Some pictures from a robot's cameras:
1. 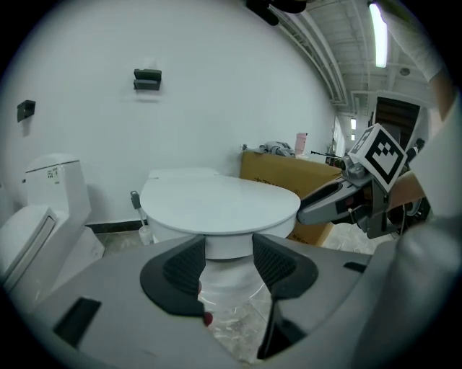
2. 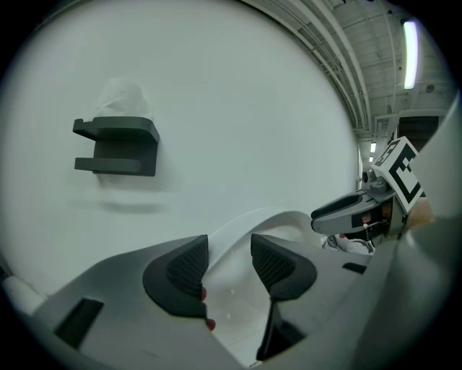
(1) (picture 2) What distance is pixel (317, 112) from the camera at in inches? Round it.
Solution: 21in
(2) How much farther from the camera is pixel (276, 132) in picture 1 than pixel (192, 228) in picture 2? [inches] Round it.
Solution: 34in
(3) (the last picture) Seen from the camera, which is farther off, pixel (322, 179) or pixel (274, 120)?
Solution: pixel (322, 179)
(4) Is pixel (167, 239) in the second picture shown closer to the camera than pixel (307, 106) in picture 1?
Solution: yes
